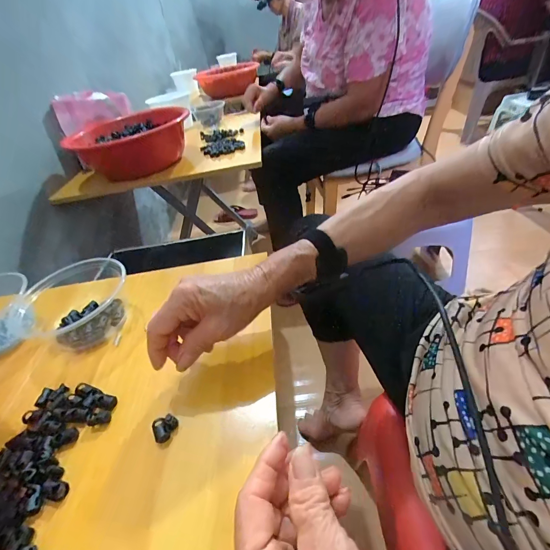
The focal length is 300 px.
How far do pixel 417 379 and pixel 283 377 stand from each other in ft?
1.931

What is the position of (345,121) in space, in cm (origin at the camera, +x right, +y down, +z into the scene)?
(20.6, -44.9, 88.8)

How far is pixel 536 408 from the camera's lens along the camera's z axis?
196 mm

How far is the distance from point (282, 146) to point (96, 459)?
0.882 m

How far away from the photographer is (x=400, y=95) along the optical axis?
0.858m

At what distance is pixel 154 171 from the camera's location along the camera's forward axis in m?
0.863

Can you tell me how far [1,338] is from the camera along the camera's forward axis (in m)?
0.395

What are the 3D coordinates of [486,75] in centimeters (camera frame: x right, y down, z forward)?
(114.0, -107.2, 163.1)

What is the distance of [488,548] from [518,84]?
2.346 m

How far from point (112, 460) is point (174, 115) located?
0.948m

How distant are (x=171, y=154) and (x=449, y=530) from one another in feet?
3.171

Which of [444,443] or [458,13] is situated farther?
[458,13]

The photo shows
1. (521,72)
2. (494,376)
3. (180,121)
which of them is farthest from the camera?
(521,72)

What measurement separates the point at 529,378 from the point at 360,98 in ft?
2.713

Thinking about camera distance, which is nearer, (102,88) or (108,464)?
(108,464)

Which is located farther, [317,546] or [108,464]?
[108,464]

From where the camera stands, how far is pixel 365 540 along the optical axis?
59.7cm

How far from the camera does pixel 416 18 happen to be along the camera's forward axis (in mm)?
717

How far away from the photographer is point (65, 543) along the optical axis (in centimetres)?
23.2

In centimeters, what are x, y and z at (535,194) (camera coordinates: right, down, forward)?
(22.2, -6.8, 25.7)

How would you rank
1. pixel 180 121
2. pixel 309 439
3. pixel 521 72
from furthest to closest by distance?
pixel 521 72, pixel 180 121, pixel 309 439

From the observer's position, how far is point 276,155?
948 millimetres

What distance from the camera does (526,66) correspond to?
1.632 metres
